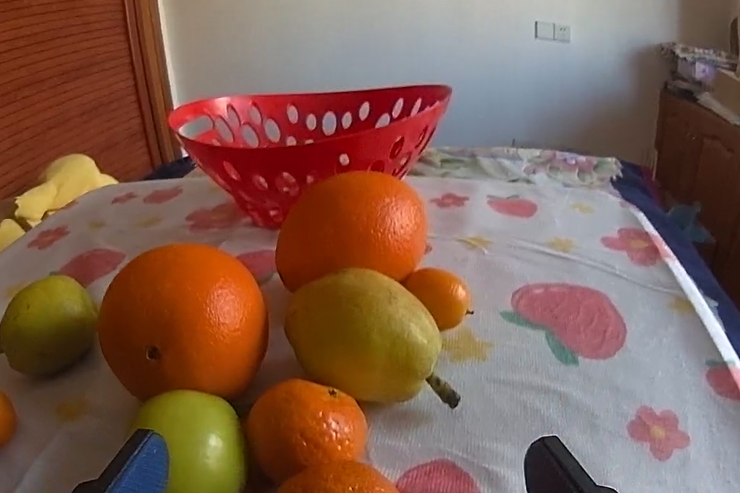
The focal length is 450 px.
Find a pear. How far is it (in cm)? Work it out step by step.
Position in the image: (360, 332)
Endpoints: (285, 330), (440, 340)
Span in the image = √((440 - 285)² + (340 - 330)²) = 155 px
Real span ≈ 6.8 cm
Depth = focal length × real span / span in the image = 450 × 6.8 / 155 = 19.7 cm
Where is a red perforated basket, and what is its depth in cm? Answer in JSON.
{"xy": [263, 147], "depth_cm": 27.6}
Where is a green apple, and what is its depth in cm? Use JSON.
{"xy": [202, 431], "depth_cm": 14.8}
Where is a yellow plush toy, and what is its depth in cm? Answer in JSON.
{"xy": [68, 177], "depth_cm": 69.7}
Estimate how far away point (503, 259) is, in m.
0.313
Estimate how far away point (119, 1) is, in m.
0.981
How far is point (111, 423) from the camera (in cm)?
20.3
